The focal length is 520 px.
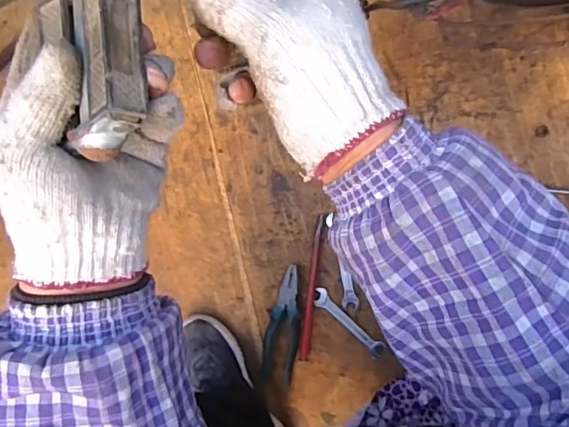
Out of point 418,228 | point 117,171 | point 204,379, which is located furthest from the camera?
point 204,379

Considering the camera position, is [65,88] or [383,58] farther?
[383,58]

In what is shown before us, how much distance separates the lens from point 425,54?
0.837 meters

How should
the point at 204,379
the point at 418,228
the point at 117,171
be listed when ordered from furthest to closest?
the point at 204,379, the point at 117,171, the point at 418,228

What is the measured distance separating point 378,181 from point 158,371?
0.540 feet

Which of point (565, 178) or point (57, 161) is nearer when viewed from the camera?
point (57, 161)

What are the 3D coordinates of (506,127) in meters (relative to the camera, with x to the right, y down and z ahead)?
(0.348, -0.135, 0.811)

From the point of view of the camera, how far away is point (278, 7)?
26.0cm

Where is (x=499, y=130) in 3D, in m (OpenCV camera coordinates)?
(0.338, -0.130, 0.815)

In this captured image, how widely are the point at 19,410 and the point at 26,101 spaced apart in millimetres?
158

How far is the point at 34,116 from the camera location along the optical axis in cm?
25.0

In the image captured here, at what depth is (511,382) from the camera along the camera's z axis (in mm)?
251

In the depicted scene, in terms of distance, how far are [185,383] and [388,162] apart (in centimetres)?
19.0

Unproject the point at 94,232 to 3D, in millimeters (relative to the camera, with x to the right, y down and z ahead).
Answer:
(-101, 10, 275)

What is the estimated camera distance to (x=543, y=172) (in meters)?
0.806

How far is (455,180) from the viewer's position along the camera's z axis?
246 mm

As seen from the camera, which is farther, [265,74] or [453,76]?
[453,76]

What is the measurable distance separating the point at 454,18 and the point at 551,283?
0.687 m

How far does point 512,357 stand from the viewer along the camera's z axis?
24.5 cm

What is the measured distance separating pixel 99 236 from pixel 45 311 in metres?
0.049

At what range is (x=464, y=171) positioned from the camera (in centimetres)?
24.7

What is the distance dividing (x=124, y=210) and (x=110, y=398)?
10.0cm

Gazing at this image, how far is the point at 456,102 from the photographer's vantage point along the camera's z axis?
82.7cm
